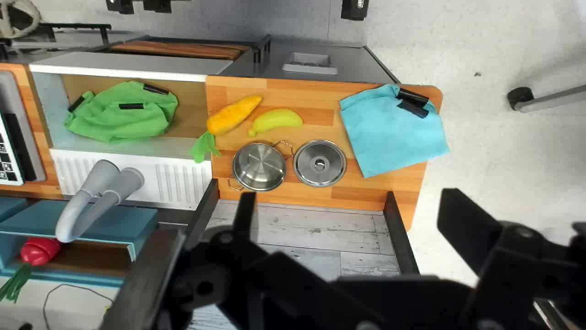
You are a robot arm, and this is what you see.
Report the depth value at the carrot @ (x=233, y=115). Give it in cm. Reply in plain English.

55.6 cm.

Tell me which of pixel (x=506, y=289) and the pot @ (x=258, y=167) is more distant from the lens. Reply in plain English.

the pot @ (x=258, y=167)

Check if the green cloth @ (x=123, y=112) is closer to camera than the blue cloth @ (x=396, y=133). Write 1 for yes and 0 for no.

0

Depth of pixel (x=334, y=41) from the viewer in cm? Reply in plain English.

102.8 cm or so.

